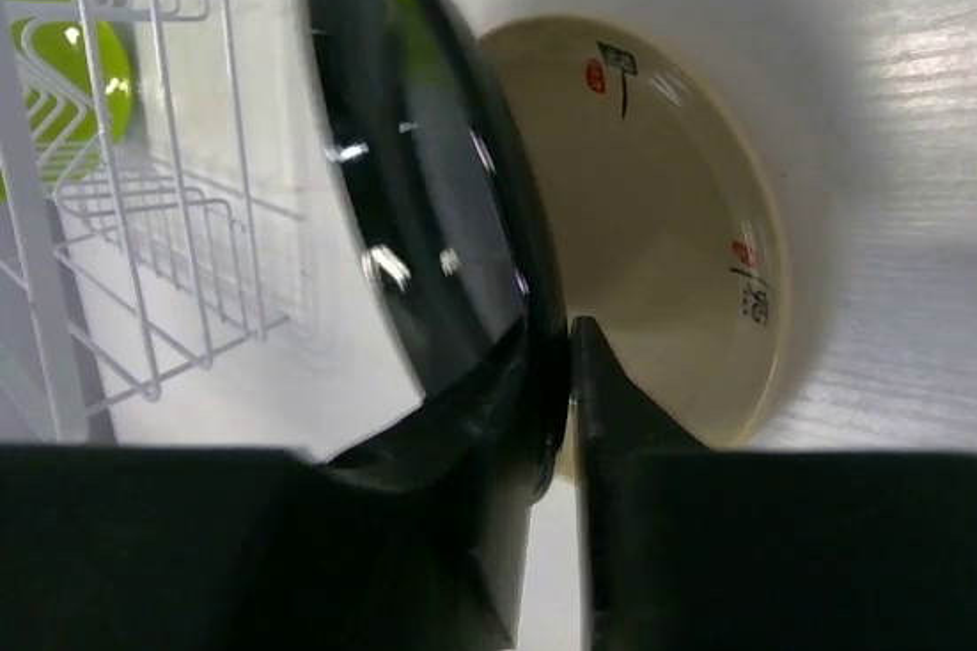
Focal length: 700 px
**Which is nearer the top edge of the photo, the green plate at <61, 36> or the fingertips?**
the green plate at <61, 36>

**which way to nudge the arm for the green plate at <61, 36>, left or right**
left

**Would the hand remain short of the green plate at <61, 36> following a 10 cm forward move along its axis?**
yes

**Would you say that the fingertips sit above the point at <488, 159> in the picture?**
no

